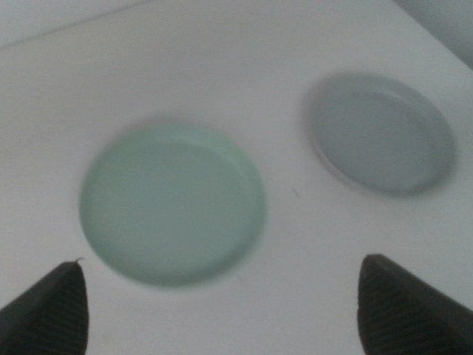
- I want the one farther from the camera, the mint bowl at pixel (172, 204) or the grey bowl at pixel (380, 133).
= grey bowl
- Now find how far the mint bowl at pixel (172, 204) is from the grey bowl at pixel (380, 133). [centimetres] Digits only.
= 28.8
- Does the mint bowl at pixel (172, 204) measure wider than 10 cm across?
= Yes
